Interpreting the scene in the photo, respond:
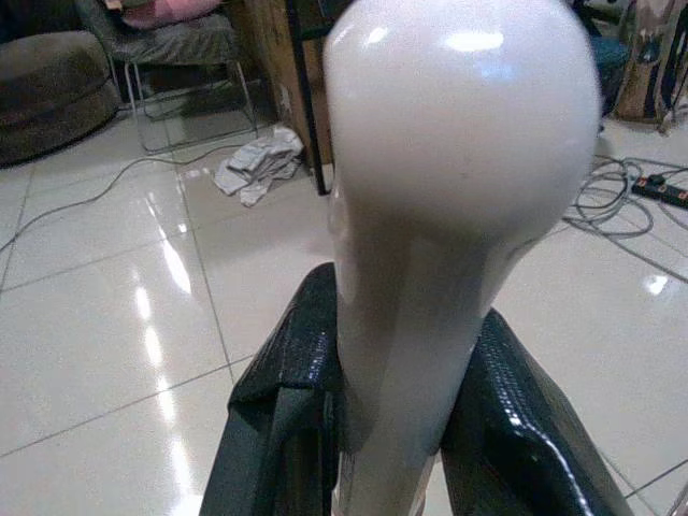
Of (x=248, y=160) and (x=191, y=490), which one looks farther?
(x=248, y=160)

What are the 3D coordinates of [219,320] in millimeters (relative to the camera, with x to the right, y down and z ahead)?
(-294, 142, 991)

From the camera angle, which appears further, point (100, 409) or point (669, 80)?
point (669, 80)

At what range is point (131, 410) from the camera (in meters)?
0.852

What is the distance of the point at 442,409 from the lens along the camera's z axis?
0.064 m

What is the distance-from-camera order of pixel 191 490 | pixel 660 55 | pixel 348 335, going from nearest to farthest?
pixel 348 335, pixel 191 490, pixel 660 55

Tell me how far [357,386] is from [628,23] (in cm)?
169.0

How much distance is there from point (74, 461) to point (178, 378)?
0.218 metres

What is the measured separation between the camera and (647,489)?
69.5 centimetres

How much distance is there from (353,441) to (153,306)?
3.531 feet

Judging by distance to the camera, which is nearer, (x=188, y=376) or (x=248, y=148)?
(x=188, y=376)

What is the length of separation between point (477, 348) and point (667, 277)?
113.9cm

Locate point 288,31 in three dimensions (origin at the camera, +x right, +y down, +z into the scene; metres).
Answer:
(-0.152, -0.558, 1.080)

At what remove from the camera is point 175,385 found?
0.883 metres

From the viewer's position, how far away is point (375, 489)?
8.2cm

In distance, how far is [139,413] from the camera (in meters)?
0.847

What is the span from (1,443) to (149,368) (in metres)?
0.280

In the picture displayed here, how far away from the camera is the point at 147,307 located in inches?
40.86

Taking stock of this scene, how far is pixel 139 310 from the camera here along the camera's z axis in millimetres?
1035

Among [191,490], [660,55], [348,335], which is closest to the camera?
[348,335]

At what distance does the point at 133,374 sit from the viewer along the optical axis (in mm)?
909

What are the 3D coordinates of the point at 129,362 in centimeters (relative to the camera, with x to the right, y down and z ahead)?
(-46.9, 22.3, 93.0)

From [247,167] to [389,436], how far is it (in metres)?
1.310
